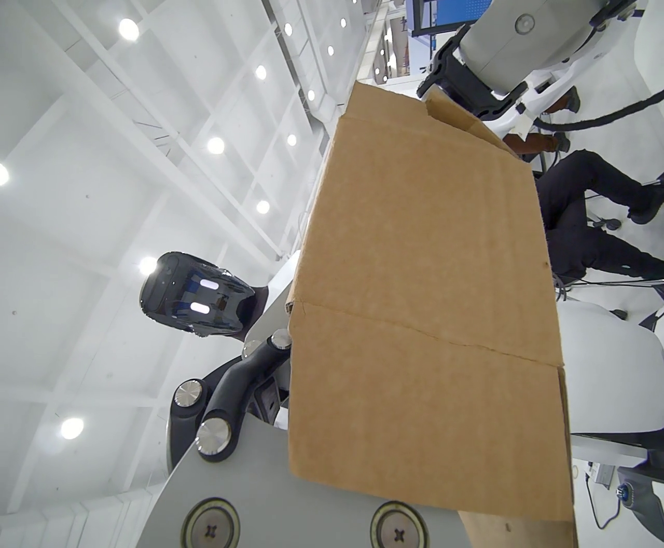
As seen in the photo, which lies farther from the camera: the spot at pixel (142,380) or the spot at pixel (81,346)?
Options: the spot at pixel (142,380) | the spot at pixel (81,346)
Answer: the spot at pixel (142,380)
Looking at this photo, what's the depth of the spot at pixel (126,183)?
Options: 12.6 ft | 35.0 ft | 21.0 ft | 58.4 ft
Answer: 12.6 ft
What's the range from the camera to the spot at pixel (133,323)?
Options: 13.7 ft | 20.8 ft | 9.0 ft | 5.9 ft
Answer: 13.7 ft
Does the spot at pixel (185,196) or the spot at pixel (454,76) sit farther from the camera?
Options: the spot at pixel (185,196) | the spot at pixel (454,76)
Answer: the spot at pixel (185,196)
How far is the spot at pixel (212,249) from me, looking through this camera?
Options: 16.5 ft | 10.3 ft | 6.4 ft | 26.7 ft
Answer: 16.5 ft
